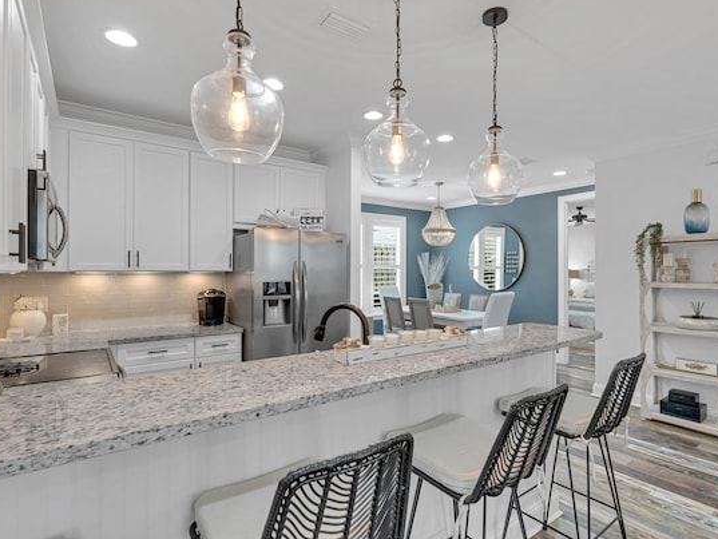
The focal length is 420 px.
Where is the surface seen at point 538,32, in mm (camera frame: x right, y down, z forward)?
(904, -1190, 2062)

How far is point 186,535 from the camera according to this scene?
1.13m

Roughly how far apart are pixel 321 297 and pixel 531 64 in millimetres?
2247

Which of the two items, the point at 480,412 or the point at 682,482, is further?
the point at 682,482

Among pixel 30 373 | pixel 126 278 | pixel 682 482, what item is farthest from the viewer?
pixel 126 278

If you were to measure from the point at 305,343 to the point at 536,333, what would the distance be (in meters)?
1.91

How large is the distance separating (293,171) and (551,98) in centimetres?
221

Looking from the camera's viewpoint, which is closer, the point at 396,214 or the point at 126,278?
the point at 126,278

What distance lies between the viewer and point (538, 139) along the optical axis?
374 centimetres

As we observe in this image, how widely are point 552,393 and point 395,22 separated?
5.88ft

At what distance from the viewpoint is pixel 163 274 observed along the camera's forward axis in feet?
11.7

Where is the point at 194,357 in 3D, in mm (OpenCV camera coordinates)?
(-1220, 658, 3134)

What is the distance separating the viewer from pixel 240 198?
360 centimetres

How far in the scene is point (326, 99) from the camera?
2927 millimetres

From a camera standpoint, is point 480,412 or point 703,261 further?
point 703,261

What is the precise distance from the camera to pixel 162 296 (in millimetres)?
3544

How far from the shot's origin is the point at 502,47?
2203 millimetres

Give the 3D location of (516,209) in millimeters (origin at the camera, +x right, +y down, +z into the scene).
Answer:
(2385, -906, 6189)

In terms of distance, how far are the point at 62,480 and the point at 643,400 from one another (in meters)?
4.22

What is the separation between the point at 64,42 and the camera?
2.24m

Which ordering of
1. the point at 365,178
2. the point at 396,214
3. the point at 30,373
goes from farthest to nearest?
the point at 396,214
the point at 365,178
the point at 30,373

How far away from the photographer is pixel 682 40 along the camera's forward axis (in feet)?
6.95

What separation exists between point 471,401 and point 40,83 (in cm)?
273
